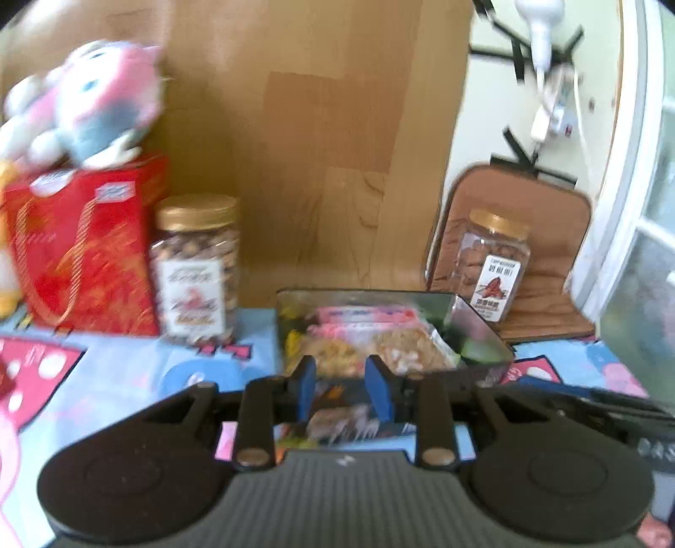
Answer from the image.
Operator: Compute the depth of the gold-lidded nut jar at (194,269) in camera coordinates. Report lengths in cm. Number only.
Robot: 27.7
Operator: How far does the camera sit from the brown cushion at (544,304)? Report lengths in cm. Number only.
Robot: 52.7
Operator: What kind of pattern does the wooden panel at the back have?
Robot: Wood grain in rectangular patches
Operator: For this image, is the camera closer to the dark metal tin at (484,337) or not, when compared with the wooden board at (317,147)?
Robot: Yep
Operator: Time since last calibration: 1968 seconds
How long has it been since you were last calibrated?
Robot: 1968 seconds
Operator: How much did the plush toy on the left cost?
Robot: I can't tell its price from a photo.
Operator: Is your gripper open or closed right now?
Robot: My gripper is open, with a gap between its two blue-tipped fingers.
